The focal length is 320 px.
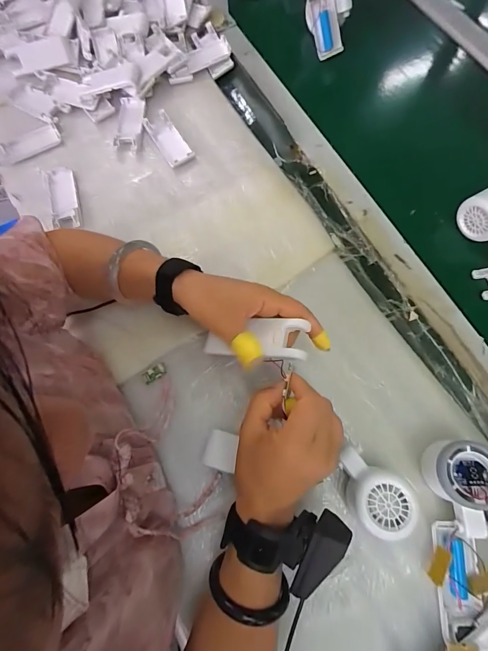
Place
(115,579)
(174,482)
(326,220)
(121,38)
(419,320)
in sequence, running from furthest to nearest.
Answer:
(121,38)
(326,220)
(419,320)
(174,482)
(115,579)

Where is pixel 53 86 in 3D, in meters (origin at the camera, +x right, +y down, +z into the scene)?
(-0.300, -0.376, 0.509)

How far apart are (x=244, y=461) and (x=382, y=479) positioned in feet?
0.452

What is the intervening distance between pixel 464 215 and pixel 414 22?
1.281 ft

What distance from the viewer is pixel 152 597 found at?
0.252 meters

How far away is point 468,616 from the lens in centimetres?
29.9

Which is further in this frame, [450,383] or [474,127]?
[474,127]

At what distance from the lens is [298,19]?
0.572m

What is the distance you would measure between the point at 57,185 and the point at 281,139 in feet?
1.107

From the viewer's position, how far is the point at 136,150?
19.11 inches

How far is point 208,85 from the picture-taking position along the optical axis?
524mm

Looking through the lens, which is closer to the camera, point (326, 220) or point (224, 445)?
point (224, 445)

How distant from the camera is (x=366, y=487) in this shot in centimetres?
30.3

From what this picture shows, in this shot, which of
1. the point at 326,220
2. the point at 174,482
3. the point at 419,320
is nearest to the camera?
the point at 174,482

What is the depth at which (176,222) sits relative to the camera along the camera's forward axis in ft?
1.482

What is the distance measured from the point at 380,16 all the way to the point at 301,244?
1.513ft

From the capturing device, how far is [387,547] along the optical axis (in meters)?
0.320

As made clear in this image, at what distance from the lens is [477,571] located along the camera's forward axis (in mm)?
305

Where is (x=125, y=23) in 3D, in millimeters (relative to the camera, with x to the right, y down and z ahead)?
(-190, -484, 518)

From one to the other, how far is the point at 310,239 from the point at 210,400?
0.242 meters

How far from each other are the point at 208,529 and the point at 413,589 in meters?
0.209

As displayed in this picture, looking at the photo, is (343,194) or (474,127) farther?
(474,127)

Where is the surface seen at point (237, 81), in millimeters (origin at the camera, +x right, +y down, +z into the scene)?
(-10, -390, 515)
